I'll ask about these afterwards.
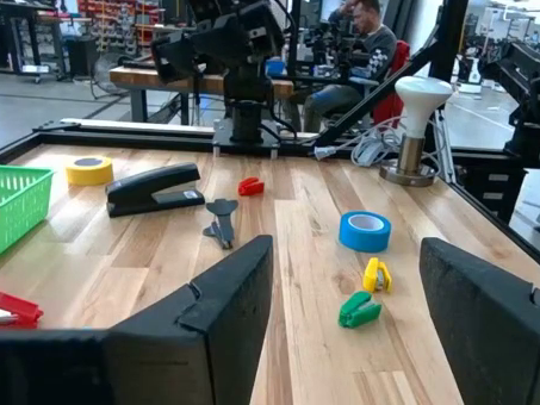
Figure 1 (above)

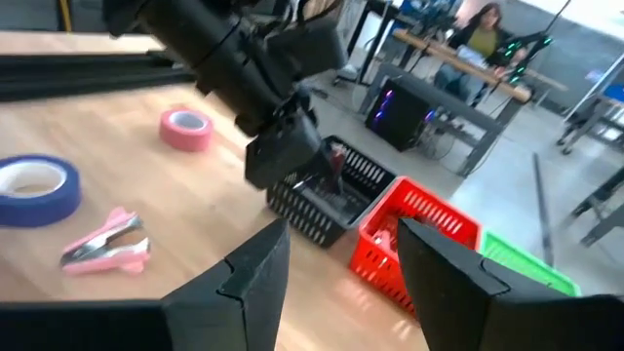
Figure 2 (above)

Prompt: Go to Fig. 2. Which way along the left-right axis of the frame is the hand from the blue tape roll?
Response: Right

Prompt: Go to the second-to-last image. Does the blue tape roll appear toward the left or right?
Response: Right

